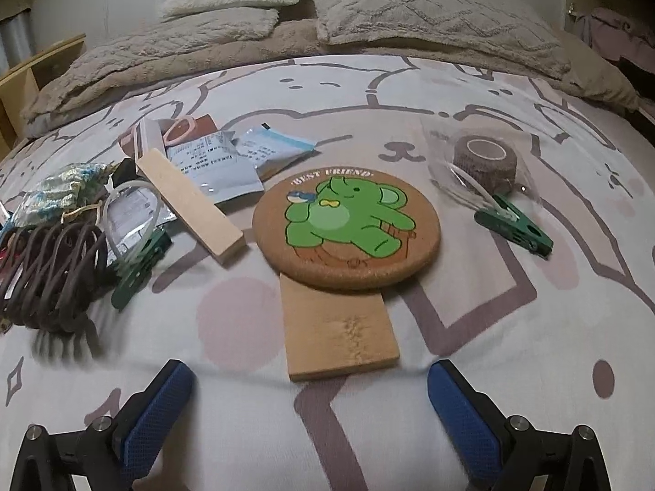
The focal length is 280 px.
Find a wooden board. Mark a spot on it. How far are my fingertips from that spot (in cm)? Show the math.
Where the fingertips would meet: at (312, 360), depth: about 12.9 cm
Wooden board: at (336, 334), depth: about 10.2 cm
Forward = object depth - fingertip depth = 10.2 - 12.9 = -2.7 cm
Right of the fingertips: about 0.9 cm
Down from the fingertips: about -1.7 cm
Distance = sqrt(forward^2 + right^2 + down^2) = sqrt((-2.7)^2 + 0.9^2 + (-1.7)^2) = 3.3 cm
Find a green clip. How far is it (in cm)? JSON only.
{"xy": [522, 233], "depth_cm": 12.3}
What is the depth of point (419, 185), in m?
0.158
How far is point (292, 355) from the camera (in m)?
0.099
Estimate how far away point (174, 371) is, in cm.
9.2
